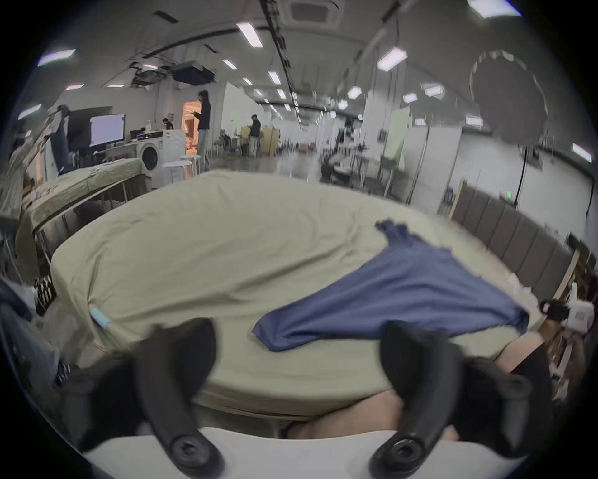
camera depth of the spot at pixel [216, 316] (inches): 8.1
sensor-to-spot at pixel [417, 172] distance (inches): 118.2
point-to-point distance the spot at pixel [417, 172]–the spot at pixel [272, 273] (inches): 156.7
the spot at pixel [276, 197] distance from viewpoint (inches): 27.2
